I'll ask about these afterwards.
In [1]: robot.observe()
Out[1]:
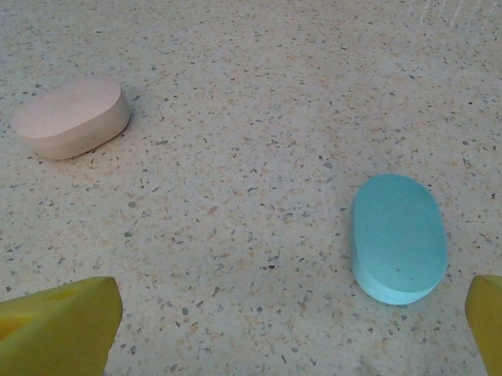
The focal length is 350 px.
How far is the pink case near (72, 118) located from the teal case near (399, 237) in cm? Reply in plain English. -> 18.0 cm
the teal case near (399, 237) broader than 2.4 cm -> yes
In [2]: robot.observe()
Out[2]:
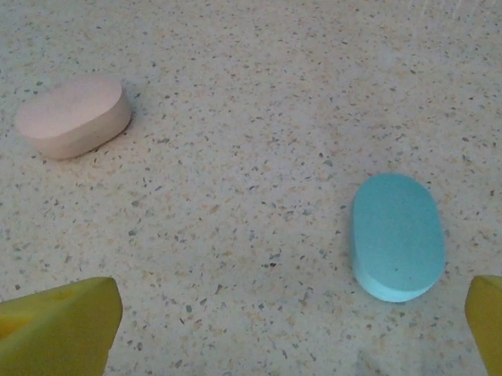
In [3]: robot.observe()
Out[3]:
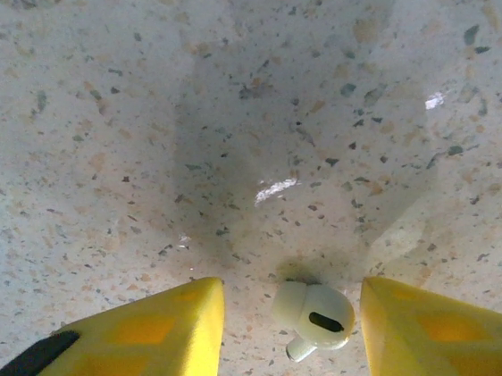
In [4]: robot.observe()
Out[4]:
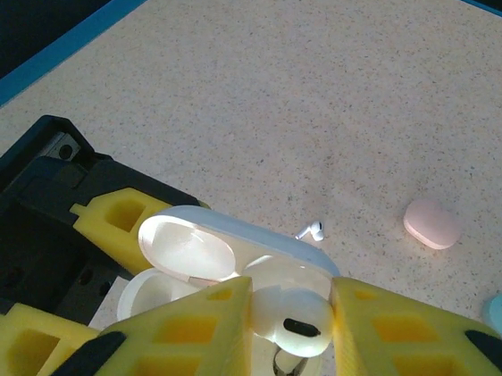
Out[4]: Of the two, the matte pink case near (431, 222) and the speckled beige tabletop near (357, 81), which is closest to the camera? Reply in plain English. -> The matte pink case sits closer.
